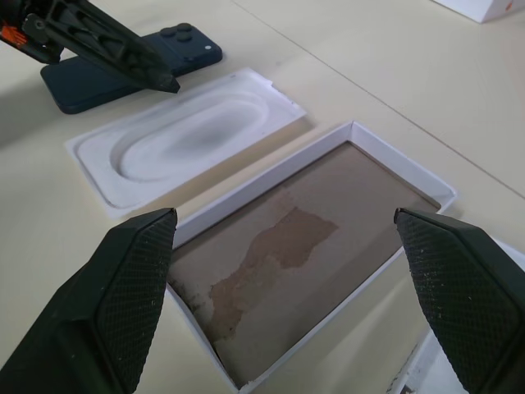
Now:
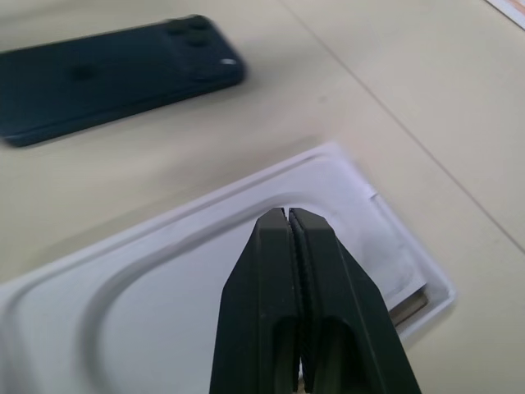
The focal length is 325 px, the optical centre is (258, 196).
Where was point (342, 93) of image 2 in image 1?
[294, 58]
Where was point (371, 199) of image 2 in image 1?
moved
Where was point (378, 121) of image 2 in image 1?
[322, 72]
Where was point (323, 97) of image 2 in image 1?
[280, 62]
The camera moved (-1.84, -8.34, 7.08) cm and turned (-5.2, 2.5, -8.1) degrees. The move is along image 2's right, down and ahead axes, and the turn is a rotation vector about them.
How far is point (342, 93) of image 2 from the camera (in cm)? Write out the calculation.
In image 1: (294, 58)
Lens distortion: small
Corrected for the turn = (294, 58) rotated by (5.2, -2.5, 8.1) degrees = (303, 28)
Shift in y = 28 - 93 = -65 px
Pixels from centre = 28 - 196 = -168 px
Depth = (focal length × move down - pixels from centre × move ahead) / shift = (325 × (-8.34) - (-168) × 7.08) / (-65) = (-2710.5 - (-1189.44)) / (-65) = -1521.06 / (-65) = 23.4 cm
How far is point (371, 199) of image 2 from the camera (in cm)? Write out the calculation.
In image 1: it moved, so can't triangulate
Depth ≈ 17.7 cm
